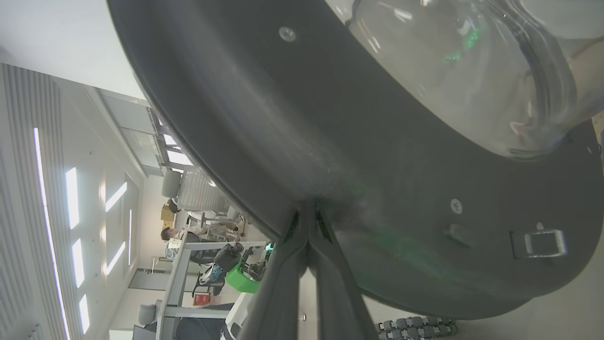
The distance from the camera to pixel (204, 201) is 1.67m.
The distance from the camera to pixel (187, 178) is 1.66m.
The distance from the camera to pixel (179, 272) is 1.08m.
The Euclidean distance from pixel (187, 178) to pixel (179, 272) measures 0.76m.
